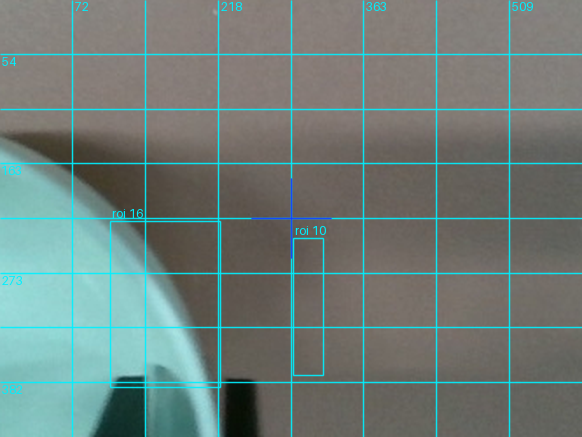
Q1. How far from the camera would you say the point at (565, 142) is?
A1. ~172 mm

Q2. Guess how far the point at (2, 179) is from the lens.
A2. ~149 mm

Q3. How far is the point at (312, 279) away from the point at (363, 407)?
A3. ~40 mm

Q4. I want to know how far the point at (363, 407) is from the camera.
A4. ~190 mm

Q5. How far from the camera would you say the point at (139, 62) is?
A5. ~164 mm

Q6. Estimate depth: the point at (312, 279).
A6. ~180 mm

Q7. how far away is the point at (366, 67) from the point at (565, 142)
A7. ~53 mm

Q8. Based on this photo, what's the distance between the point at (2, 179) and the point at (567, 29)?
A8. ~138 mm

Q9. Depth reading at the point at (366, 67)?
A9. ~166 mm

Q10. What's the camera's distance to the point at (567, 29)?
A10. ~165 mm

